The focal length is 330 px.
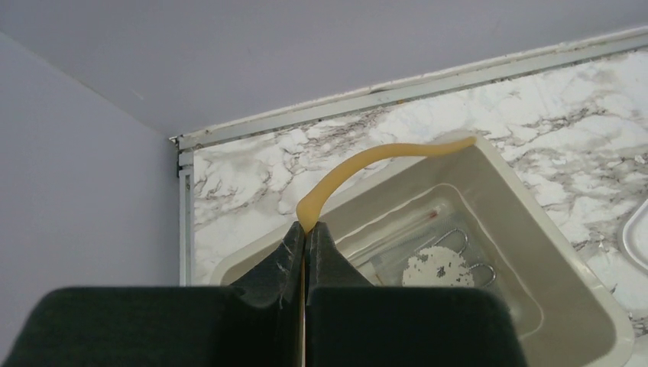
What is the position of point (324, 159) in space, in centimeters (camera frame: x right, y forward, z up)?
(-0.4, 47.8, 4.0)

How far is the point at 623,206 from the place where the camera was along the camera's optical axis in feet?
1.258

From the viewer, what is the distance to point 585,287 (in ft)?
0.812

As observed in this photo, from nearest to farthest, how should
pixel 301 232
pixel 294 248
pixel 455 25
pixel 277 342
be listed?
1. pixel 277 342
2. pixel 294 248
3. pixel 301 232
4. pixel 455 25

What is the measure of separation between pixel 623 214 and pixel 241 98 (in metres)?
0.509

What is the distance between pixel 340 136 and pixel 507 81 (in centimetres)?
24.3

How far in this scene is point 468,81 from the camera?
46.8cm

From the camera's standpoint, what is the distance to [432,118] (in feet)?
1.518

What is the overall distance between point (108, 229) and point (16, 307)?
0.408 feet

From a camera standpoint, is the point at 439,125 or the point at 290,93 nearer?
the point at 439,125

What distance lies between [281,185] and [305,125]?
9.8 centimetres

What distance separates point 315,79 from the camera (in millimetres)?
471

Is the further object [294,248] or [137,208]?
[137,208]

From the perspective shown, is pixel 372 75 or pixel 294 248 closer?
pixel 294 248

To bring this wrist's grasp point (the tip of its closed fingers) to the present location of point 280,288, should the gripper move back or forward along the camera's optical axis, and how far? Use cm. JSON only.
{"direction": "back", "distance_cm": 7.3}

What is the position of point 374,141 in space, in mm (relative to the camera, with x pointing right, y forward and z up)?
(67, 470, 65)

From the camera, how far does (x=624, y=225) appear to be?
1.218ft

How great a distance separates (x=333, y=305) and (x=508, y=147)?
46.6cm

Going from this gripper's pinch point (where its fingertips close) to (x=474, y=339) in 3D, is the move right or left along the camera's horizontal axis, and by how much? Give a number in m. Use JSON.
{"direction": "right", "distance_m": 0.021}

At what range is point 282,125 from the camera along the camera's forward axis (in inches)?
20.18

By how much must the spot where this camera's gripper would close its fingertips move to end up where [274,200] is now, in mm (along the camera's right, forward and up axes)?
(-68, 326, 0)

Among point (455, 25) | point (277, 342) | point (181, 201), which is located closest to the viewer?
point (277, 342)

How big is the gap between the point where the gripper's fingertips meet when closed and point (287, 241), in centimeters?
3.5

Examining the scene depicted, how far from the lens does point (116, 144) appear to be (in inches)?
17.52

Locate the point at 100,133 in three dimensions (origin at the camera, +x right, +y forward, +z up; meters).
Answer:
(-0.292, 0.422, 0.069)

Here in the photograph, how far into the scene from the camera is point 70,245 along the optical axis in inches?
13.78

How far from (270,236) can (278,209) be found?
164mm
